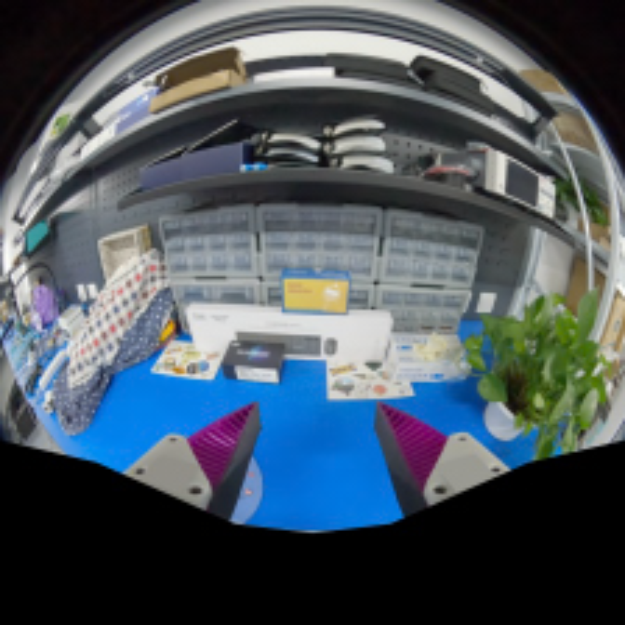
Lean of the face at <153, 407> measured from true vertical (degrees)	90
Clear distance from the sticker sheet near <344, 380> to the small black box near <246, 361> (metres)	0.107
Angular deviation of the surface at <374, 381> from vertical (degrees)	89
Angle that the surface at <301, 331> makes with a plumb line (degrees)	1
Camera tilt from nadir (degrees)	60
